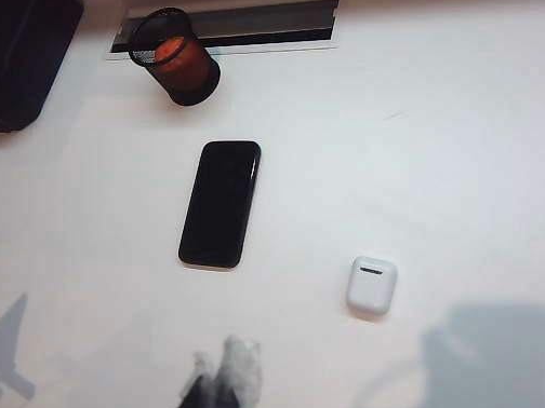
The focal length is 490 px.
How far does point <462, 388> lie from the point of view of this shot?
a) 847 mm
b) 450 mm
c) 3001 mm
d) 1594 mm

b

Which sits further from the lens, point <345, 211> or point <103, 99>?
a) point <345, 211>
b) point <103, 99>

b

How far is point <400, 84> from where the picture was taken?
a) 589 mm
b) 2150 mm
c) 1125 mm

a

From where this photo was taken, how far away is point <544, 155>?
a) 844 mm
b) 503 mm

b

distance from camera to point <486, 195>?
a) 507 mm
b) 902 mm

a

